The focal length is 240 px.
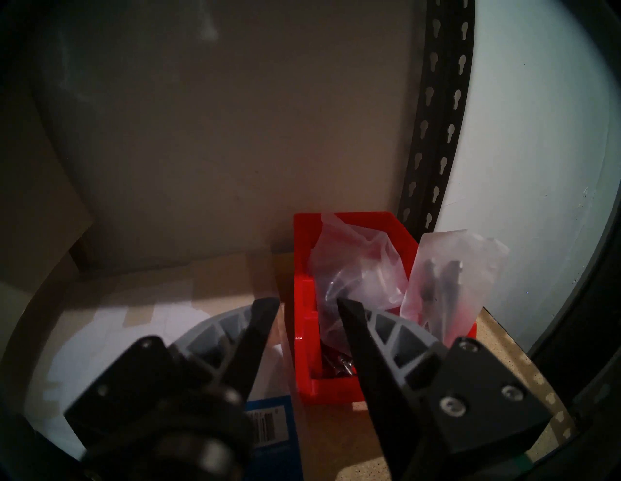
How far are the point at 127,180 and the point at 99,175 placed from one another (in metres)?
0.04

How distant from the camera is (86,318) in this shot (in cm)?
15.2

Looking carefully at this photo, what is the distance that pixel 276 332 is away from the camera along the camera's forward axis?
0.502 ft

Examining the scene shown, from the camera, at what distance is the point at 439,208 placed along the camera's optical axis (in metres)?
0.29

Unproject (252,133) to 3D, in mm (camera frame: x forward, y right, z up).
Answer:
(246, -60, 114)

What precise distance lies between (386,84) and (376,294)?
0.23 m

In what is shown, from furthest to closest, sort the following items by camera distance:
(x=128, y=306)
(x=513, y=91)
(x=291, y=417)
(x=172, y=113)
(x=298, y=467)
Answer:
(x=513, y=91), (x=172, y=113), (x=128, y=306), (x=291, y=417), (x=298, y=467)

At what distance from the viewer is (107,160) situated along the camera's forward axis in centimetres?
22.3

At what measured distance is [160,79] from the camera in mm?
199

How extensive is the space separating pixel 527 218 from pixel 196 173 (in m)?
0.60

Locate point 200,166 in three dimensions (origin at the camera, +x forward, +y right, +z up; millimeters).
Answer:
(252, -119, 81)

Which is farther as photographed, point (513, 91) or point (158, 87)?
point (513, 91)

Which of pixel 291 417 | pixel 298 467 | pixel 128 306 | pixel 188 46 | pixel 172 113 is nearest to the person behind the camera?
pixel 298 467

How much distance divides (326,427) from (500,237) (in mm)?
481

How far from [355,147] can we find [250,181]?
0.13 metres

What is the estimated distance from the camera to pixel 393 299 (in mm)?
156

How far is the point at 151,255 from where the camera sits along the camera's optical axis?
0.30 m

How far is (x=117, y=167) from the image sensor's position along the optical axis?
23.1 centimetres

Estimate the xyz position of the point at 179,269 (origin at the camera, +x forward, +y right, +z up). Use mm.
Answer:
(209, -119, -28)

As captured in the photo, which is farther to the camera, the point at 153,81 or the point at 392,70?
the point at 392,70

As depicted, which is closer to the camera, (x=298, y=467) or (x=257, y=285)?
(x=298, y=467)

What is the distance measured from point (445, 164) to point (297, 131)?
0.18m

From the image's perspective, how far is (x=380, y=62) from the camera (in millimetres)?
231
